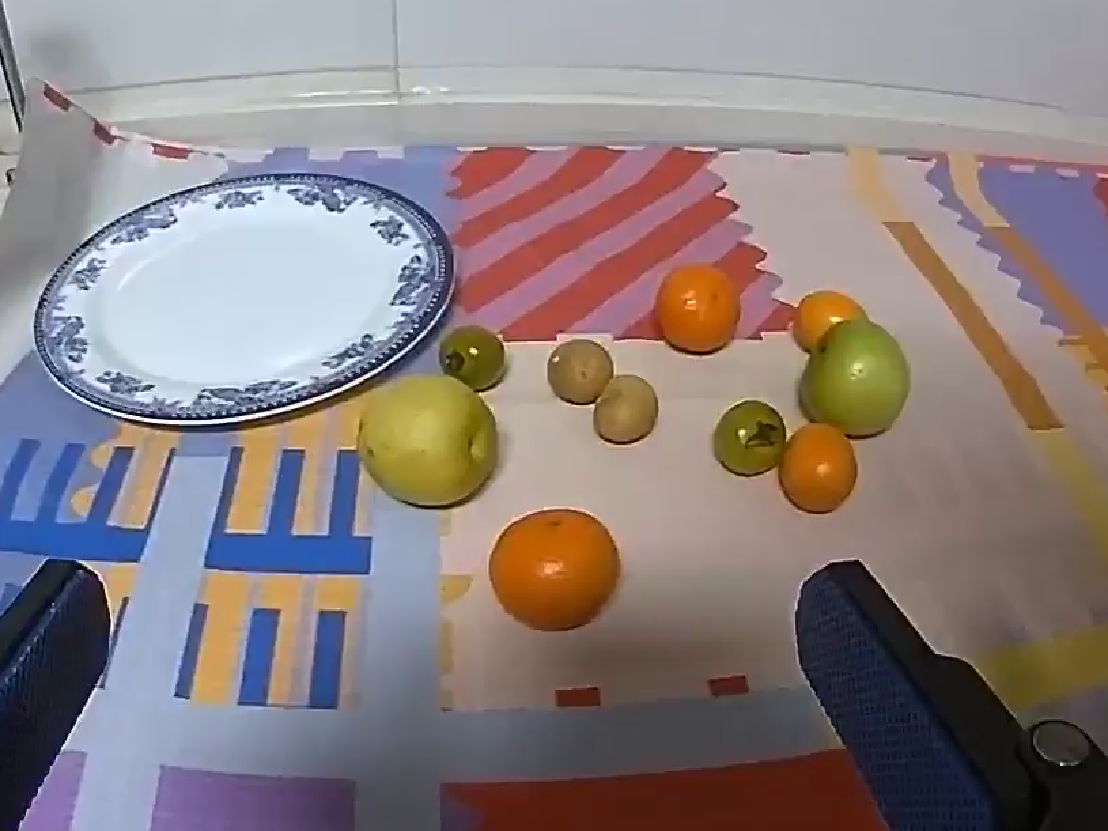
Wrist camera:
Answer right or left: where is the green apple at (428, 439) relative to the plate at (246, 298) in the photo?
Right
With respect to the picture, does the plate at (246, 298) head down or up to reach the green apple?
Down
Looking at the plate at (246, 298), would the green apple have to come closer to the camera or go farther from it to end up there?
Farther
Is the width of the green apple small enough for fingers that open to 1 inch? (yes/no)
No
